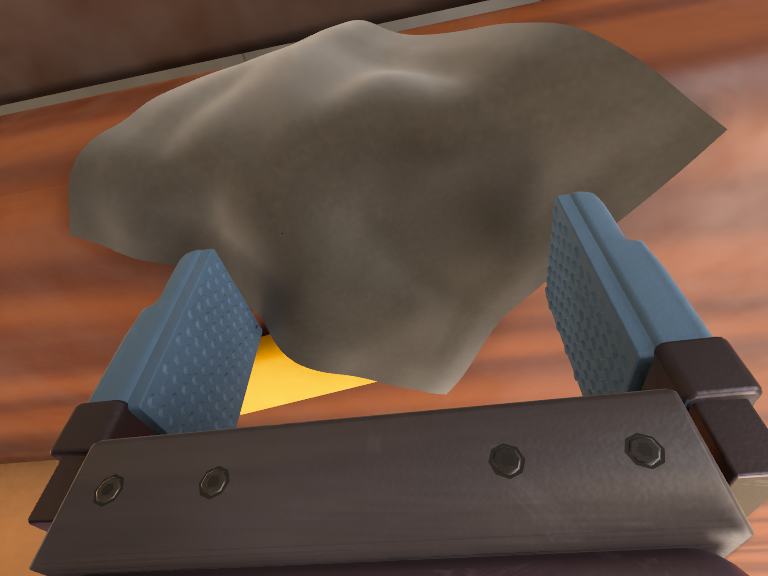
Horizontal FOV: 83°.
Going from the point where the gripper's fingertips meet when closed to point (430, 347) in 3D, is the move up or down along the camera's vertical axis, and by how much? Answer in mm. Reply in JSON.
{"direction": "down", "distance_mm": 27}

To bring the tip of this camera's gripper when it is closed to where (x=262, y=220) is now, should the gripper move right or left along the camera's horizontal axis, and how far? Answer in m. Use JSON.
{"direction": "left", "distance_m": 0.036}

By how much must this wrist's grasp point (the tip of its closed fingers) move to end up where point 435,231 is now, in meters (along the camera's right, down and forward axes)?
(0.016, -0.013, 0.008)

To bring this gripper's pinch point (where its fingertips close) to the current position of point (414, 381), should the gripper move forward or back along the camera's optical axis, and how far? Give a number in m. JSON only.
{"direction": "forward", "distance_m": 0.035}

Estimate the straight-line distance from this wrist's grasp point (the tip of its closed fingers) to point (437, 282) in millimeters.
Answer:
29

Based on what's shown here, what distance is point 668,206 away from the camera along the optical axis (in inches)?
5.36

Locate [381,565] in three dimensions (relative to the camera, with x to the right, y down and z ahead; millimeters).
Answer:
(0, 35, 55)

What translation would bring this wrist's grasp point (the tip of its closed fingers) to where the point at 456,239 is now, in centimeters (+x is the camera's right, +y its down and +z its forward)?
(2.3, -1.1, 1.0)

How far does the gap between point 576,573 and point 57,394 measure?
0.253 m

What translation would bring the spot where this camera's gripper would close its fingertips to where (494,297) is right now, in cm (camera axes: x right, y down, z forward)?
(3.9, 0.8, 2.7)

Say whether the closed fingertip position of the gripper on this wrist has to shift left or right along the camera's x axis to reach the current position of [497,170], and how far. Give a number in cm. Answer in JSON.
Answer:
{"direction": "right", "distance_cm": 3.1}

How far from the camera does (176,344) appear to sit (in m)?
0.102

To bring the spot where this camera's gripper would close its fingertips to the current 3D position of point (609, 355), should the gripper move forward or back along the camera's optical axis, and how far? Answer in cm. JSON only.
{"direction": "back", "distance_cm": 4.3}

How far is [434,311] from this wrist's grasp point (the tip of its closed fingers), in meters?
0.032

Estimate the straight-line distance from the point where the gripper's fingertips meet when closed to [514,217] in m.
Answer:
0.044

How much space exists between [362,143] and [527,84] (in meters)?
0.045

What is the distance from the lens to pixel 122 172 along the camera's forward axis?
125 mm

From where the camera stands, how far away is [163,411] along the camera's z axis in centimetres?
9.3

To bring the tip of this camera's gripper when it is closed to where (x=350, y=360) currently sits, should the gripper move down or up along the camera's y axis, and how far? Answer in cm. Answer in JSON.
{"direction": "down", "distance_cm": 3.0}

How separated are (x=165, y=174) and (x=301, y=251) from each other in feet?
0.149
